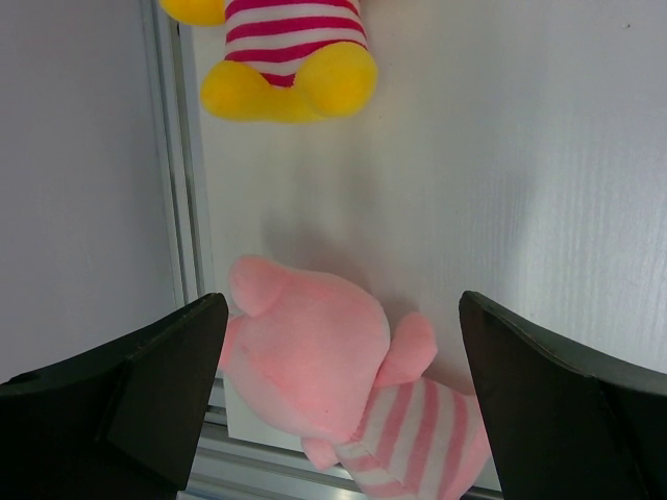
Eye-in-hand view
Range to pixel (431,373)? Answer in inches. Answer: 11.2 inches, roughly.
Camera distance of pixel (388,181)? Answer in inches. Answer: Approximately 10.5 inches.
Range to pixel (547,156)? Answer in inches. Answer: It's about 9.3 inches away.
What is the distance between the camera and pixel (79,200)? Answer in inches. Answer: It's 11.5 inches away.
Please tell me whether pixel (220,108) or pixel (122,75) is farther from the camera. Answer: Pixel (122,75), it's more distant.
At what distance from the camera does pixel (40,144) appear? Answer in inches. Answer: 10.4 inches or so.
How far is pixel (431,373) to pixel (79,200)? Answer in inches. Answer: It comes to 11.1 inches.
